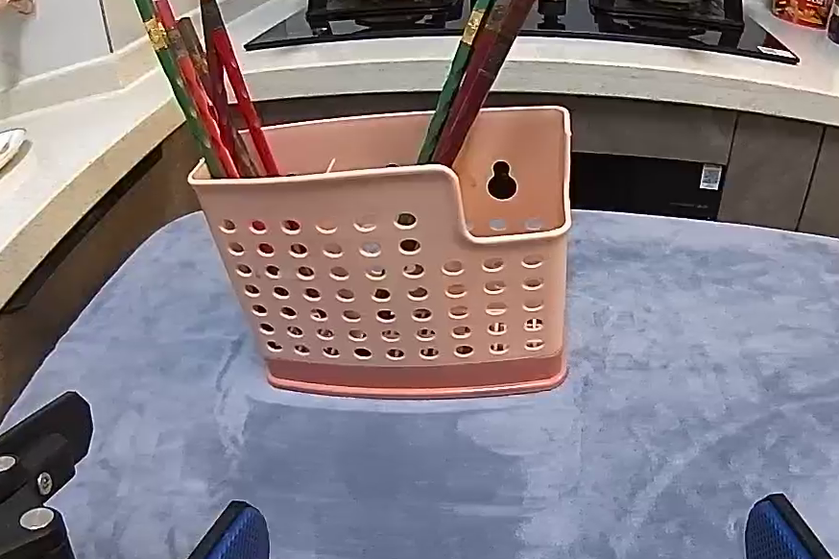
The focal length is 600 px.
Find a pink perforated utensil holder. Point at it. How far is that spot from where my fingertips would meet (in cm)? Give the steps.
Where the fingertips would meet: at (513, 506), depth ≈ 12.9 cm
Pink perforated utensil holder: at (379, 275), depth ≈ 28.5 cm
Forward = object depth - fingertip depth = 28.5 - 12.9 = 15.6 cm
Right of the fingertips ≈ -6.4 cm
Down from the fingertips ≈ -6.9 cm
Total distance = √(forward² + right² + down²) = √(15.6² + (-6.4)² + (-6.9)²) = 18.2 cm
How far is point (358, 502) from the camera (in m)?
0.290
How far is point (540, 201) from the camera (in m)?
0.308
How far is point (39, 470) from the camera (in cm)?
10.0
